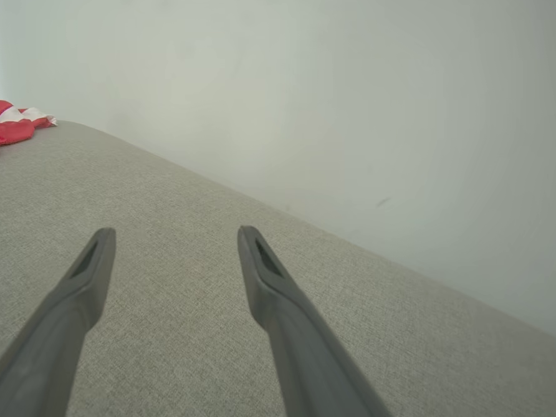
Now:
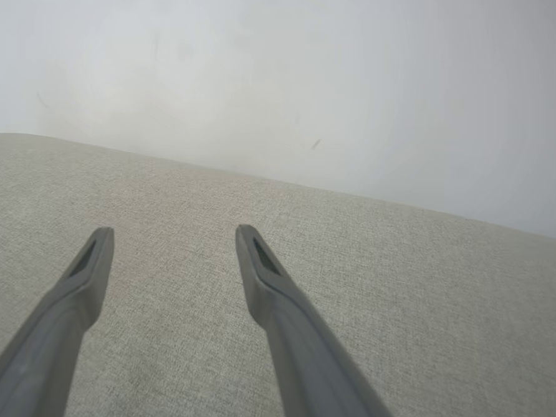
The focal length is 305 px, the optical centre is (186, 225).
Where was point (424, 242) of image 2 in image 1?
[491, 356]
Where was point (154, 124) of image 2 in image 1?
[216, 143]
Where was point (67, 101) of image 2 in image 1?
[134, 101]
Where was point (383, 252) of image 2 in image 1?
[448, 360]
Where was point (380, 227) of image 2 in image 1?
[447, 327]
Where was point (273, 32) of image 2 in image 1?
[364, 82]
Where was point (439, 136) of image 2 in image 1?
[516, 227]
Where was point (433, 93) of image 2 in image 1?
[522, 183]
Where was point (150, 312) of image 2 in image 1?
[207, 379]
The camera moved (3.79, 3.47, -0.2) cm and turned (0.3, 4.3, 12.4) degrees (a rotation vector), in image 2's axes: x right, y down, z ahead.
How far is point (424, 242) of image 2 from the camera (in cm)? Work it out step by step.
Same point in image 1: (491, 356)
Lens distortion: too large to triangulate
Depth by eye: about 22.3 cm
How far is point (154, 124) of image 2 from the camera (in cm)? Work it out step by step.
Same point in image 1: (216, 143)
Lens distortion: small
With the camera's turn undone = (216, 143) rotated by (-0.3, -4.3, -12.4) degrees = (175, 143)
Parallax in x = 175 - 154 = 21 px
Pixels from centre = 175 - 186 = -11 px
Depth = (focal length * move right - pixels from centre * move ahead) / parallax = (305 * 3.79 - (-11) * (-0.2)) / 21 = (1155.95 - 2.2) / 21 = 1153.75 / 21 = 54.9 cm
